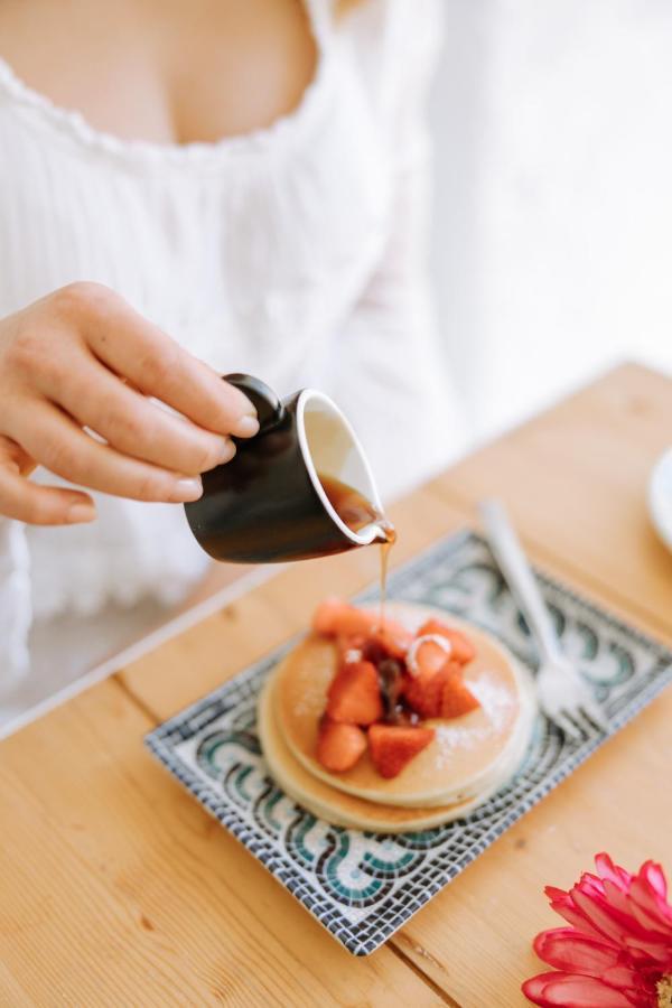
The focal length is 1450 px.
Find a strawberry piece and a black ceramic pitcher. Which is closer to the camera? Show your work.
Strawberry piece: at (395, 746), depth ~ 57.1 cm
Black ceramic pitcher: at (283, 484), depth ~ 51.4 cm
Compare the depths: 51.4 < 57.1
Closer to the camera: black ceramic pitcher
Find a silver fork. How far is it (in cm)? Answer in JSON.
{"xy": [531, 604], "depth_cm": 66.3}
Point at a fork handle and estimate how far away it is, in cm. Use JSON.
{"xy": [520, 577], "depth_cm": 67.6}
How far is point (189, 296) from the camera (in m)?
0.743
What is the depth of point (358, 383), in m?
0.906
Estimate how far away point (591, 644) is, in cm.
64.6
